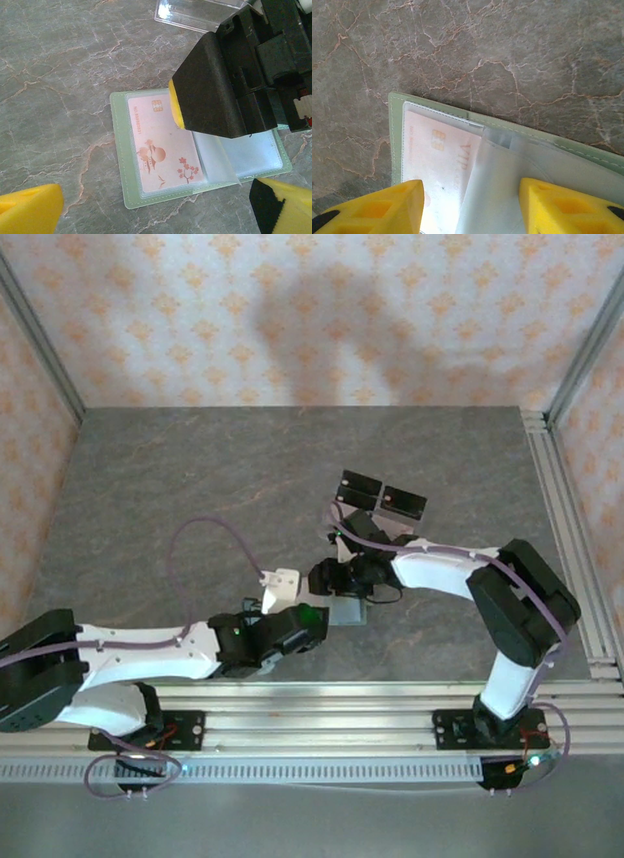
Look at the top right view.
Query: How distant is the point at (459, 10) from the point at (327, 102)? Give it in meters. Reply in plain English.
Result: About 0.174 m, straight-line.
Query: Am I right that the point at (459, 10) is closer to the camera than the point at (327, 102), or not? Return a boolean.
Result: True
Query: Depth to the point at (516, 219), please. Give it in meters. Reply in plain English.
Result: Depth: 0.098 m.
